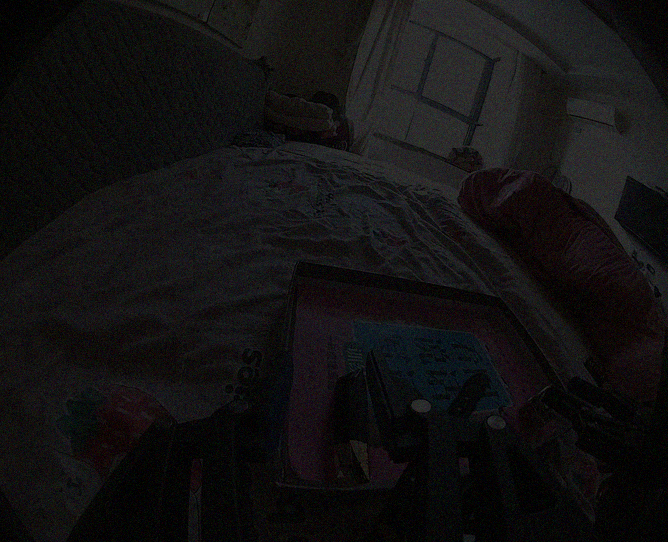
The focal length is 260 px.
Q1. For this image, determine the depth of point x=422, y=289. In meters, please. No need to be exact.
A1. 0.31 m

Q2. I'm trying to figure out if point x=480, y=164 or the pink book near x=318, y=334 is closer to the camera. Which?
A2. the pink book near x=318, y=334

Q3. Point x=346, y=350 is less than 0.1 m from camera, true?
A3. no

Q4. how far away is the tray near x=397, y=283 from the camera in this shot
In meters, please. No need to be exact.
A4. 0.30 m

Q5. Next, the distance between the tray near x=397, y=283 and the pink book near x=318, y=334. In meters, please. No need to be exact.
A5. 0.12 m

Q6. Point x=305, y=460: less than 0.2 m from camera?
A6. yes

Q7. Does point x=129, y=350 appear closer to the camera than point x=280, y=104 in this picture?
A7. yes

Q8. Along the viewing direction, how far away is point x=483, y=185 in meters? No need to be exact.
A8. 0.83 m

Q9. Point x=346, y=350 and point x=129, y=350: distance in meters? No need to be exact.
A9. 0.19 m

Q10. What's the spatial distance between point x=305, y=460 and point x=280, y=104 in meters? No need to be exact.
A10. 1.90 m

